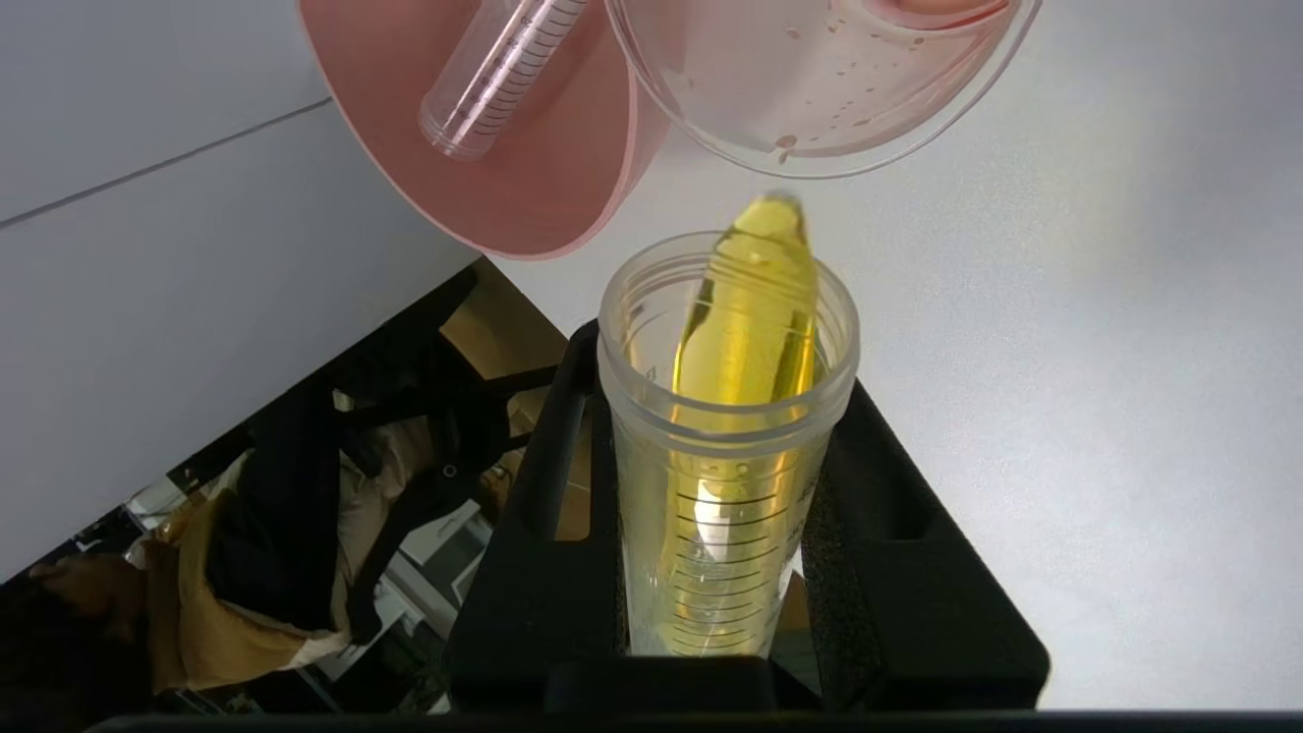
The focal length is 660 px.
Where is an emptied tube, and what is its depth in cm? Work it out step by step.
Position in the image: (504, 75)
Edges: (460, 38), (530, 86)
Size in pixels = √((530 - 460)² + (86 - 38)²) = 85 px
Actual size ≈ 2.9 cm
Distance from the camera = focal length · actual size / size in pixels = 660 · 2.9 / 85 = 22.5 cm
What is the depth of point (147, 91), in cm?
30.3
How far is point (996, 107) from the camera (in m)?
0.20
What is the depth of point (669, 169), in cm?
28.6
